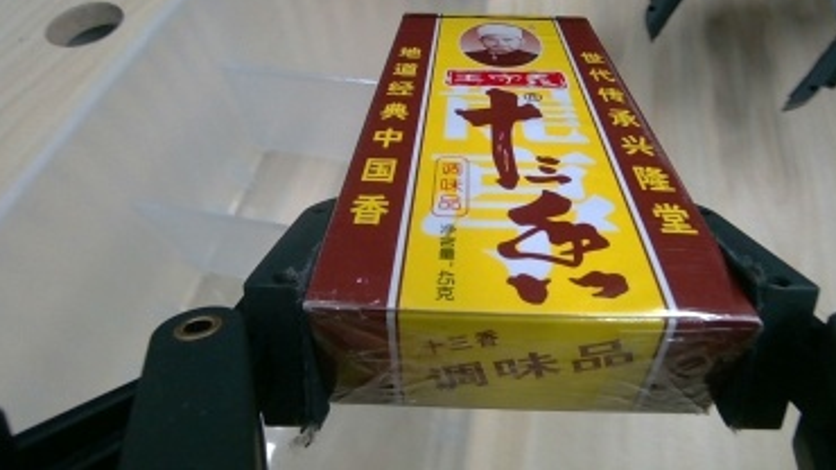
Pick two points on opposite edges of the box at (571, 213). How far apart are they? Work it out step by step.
Actual span ≈ 5.9 cm
Edge pixels: (337, 208), (699, 216)
Apparent span = √((699 - 337)² + (216 - 208)²) = 362 px
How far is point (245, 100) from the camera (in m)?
0.238
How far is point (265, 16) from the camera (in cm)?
23.5
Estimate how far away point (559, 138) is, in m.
0.097
